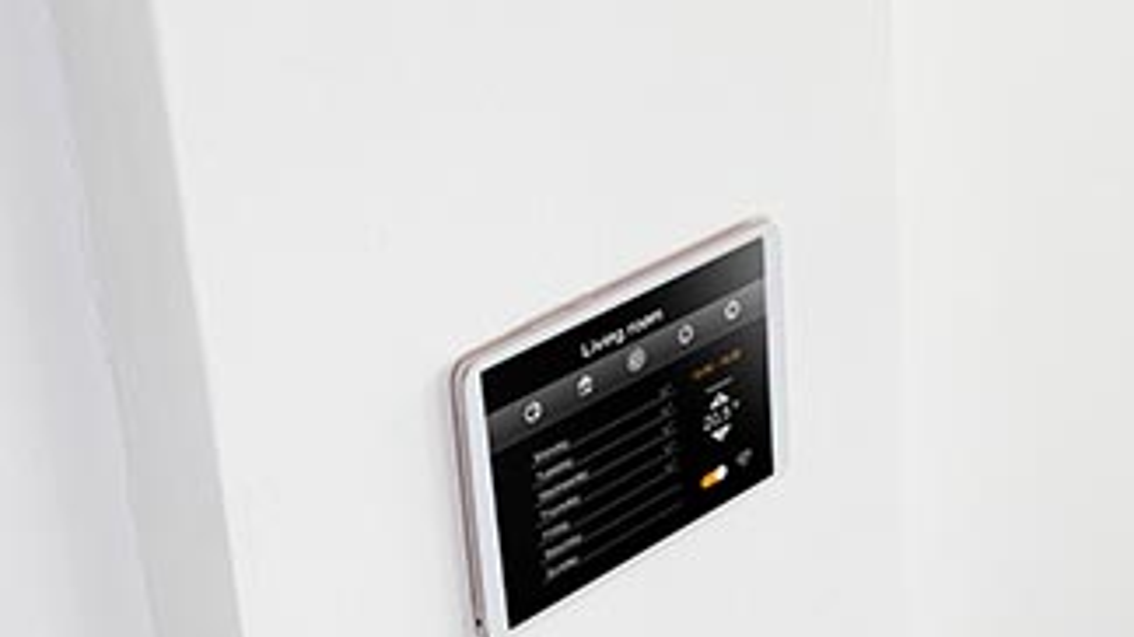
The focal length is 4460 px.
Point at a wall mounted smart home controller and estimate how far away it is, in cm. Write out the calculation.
Position in the image: (617, 421)
Edges: (474, 614), (775, 232)
Apparent span = √((775 − 474)² + (614 − 232)²) = 486 px
Physical span ≈ 19.0 cm
Distance from the camera = focal length × physical span / apparent span = 4460 × 19.0 / 486 = 174.4 cm
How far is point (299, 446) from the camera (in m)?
1.639
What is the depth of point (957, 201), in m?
2.100
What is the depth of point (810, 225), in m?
1.824
